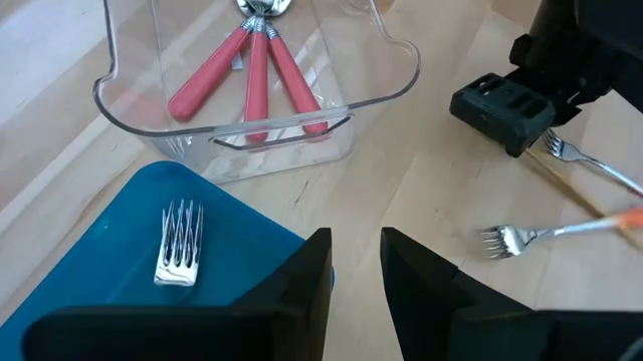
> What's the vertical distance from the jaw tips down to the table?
14.1 cm.
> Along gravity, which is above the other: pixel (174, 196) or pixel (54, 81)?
Pixel (174, 196).
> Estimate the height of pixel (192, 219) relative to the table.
1.8 cm.
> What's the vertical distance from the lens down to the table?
24.8 cm.
